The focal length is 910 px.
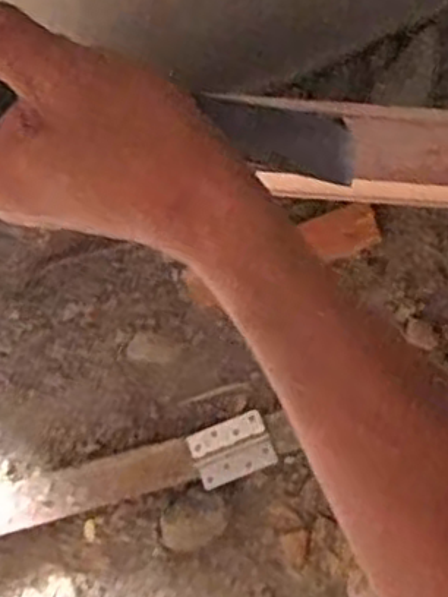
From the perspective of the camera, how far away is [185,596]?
128.8 centimetres

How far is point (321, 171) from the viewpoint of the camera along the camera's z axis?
0.42 metres

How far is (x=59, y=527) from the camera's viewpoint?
4.184ft

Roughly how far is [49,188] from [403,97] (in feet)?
3.51

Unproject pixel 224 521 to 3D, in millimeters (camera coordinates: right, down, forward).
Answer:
(-1, 294, 1305)

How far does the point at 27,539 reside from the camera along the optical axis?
127.0 cm

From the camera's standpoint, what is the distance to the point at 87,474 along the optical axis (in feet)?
4.19

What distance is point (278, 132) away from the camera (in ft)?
1.35

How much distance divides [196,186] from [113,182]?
3.0 centimetres

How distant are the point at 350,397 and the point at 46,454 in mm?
1004

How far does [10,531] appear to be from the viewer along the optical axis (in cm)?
125.1

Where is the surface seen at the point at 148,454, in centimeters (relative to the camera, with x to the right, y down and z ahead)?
(-10.5, 20.7, 130.0)

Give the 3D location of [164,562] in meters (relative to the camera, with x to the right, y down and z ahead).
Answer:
(-0.081, 0.344, 1.292)

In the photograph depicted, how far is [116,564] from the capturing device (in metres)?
1.28

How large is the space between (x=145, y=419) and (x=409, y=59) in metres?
0.63

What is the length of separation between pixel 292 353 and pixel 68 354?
998mm

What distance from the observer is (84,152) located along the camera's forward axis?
0.32 m
